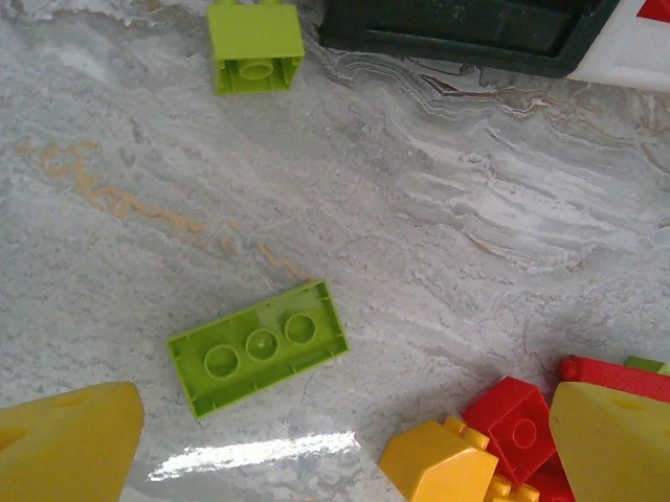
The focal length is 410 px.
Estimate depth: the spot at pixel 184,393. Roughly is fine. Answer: 15 centimeters
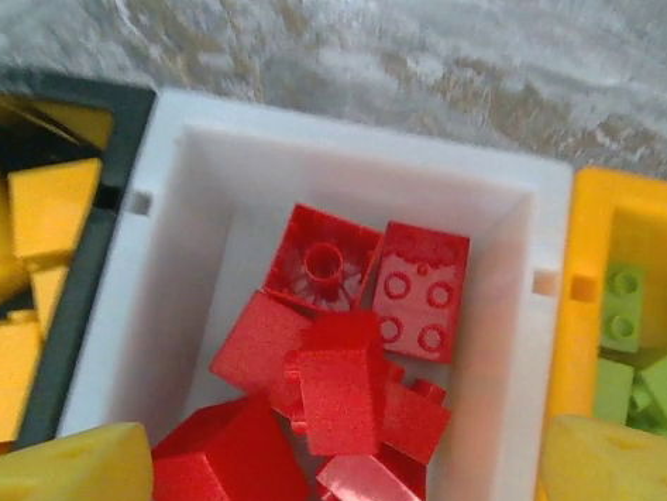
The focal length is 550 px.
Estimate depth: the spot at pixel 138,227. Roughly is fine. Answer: 15 centimeters
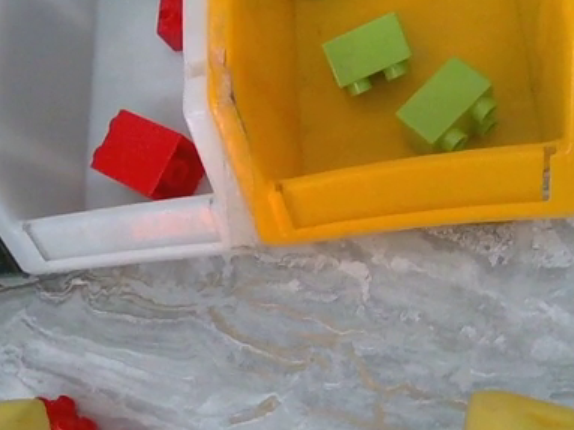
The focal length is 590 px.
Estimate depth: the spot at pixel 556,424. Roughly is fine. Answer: 8 centimeters
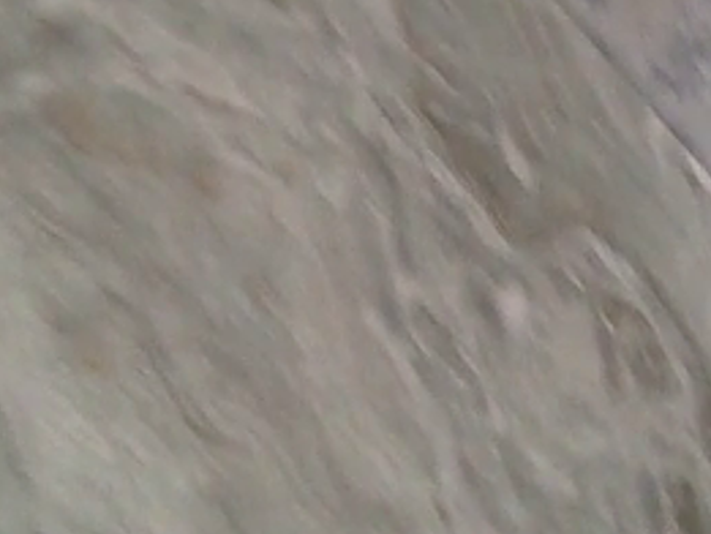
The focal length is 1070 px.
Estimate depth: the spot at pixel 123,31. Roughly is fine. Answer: 35 centimeters
